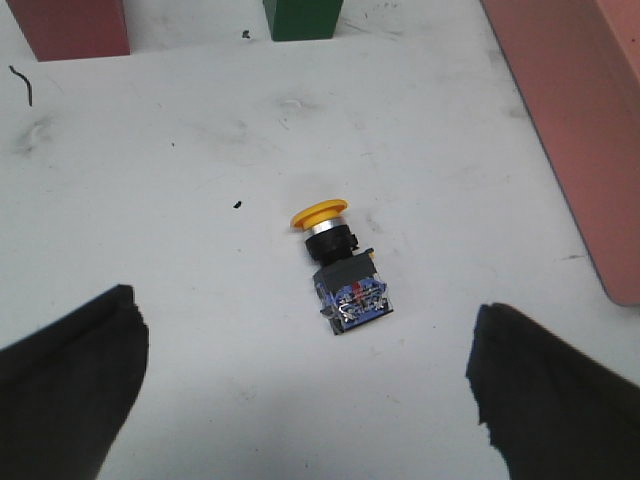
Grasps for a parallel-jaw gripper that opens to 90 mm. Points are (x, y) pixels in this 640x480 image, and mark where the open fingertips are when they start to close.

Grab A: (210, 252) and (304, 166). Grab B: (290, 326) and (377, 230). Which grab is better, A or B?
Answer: B

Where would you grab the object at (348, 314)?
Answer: [[294, 286], [381, 254]]

